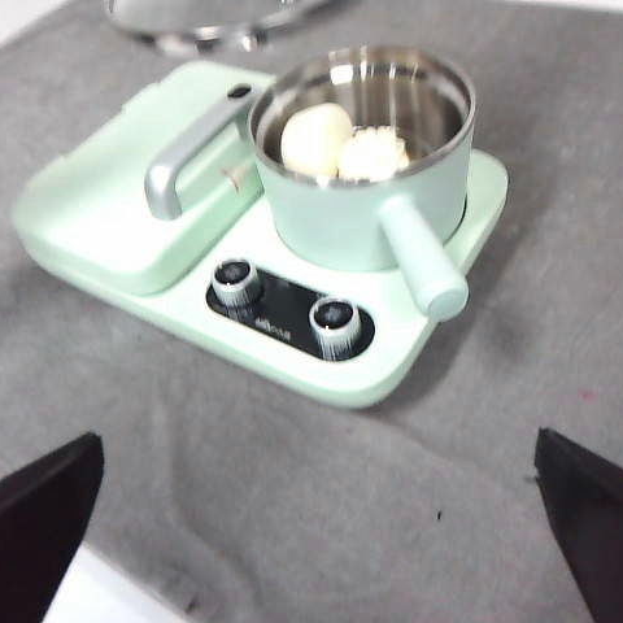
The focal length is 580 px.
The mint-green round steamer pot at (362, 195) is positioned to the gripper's right.
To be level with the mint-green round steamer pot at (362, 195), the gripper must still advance 0.265 m.
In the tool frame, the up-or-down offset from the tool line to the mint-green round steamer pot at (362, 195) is 0.006 m up.
